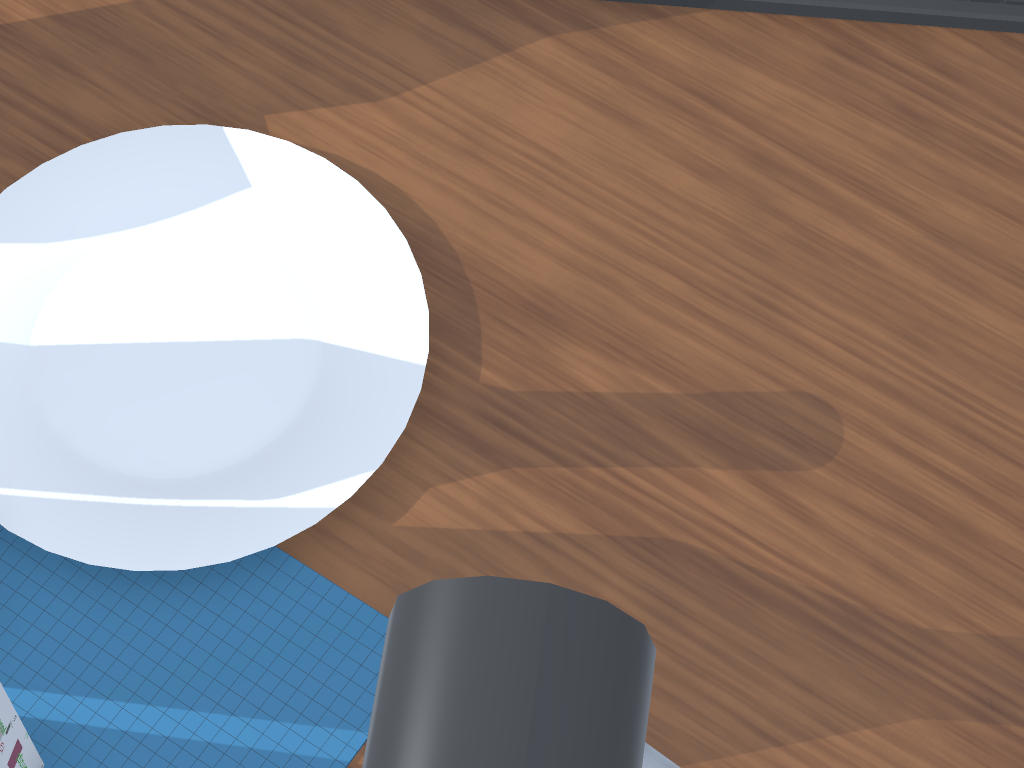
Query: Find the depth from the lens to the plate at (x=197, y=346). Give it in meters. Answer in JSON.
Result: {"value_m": 1.24}
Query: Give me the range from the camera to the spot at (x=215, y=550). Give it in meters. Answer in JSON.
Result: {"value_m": 1.17}
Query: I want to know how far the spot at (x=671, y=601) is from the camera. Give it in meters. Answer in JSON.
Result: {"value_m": 1.17}
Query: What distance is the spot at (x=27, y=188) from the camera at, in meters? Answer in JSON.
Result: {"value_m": 1.27}
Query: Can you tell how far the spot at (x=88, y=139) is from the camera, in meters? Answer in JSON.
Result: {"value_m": 1.30}
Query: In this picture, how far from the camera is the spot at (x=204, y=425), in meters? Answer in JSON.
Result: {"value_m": 1.21}
